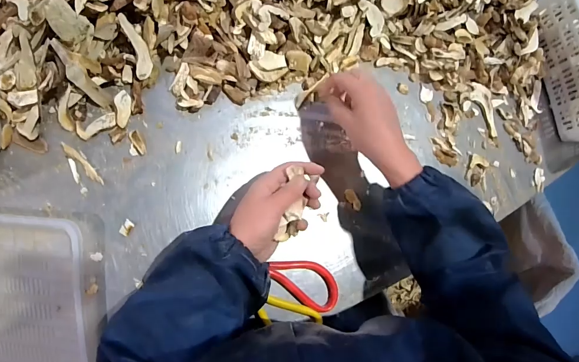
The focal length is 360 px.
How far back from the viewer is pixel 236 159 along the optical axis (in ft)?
1.45

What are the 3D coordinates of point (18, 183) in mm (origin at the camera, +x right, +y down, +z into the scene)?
(-341, 5, 365)

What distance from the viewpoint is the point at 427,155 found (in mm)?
525

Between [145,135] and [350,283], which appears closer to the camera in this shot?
[145,135]

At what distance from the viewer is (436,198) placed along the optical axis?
358 mm

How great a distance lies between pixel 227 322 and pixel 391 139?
262mm

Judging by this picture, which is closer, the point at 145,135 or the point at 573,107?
the point at 145,135

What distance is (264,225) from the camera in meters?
0.37

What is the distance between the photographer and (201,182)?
42.7cm

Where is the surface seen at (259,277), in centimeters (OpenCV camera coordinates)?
(-3.0, 9.9, 36.6)

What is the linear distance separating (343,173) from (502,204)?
1.055 feet

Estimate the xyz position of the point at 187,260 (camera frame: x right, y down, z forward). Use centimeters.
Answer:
(-10.6, 8.2, 36.1)

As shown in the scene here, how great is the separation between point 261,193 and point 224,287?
107 mm

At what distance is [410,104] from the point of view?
20.91 inches

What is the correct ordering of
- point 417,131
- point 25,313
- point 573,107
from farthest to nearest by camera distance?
point 573,107, point 417,131, point 25,313

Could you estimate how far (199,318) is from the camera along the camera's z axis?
0.34m

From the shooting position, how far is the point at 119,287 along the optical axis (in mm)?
390

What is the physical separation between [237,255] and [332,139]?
216 mm

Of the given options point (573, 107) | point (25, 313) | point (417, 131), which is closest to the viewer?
point (25, 313)

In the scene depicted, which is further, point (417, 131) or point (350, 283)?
point (417, 131)

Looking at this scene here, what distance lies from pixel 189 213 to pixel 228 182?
6.1cm

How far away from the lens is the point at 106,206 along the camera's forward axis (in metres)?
0.39

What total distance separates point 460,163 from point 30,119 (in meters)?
0.63
